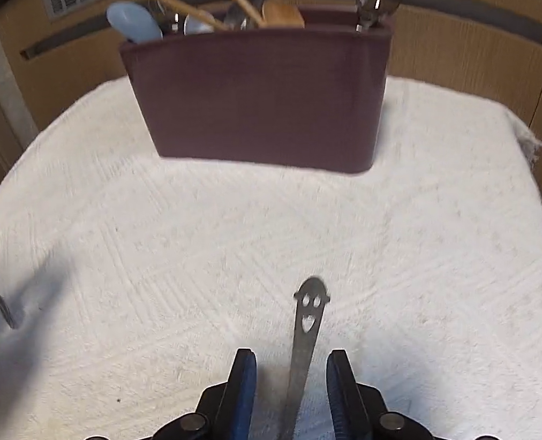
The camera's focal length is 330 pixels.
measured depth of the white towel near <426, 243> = 7.0 in
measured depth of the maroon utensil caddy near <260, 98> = 8.0 in
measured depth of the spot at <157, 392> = 5.3 in
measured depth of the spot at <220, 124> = 8.9 in
